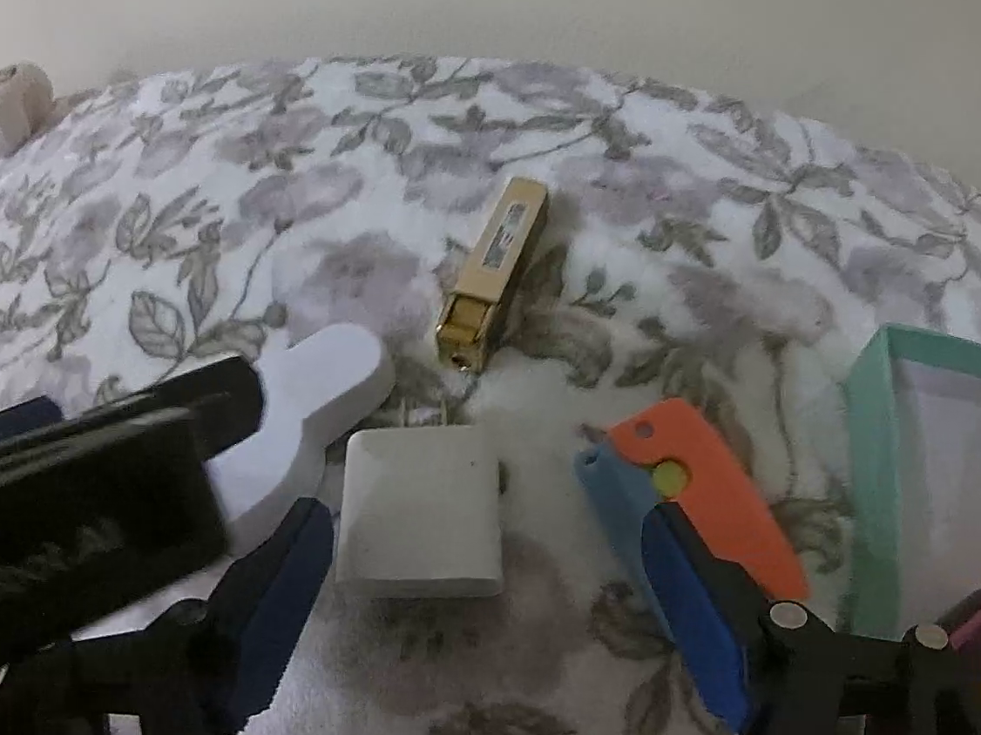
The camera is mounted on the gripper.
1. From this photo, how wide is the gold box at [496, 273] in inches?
Around 0.8 inches, I'd say.
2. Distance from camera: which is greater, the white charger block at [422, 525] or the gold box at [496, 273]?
The gold box, it's more distant.
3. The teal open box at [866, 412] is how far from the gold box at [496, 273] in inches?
About 5.2 inches apart.
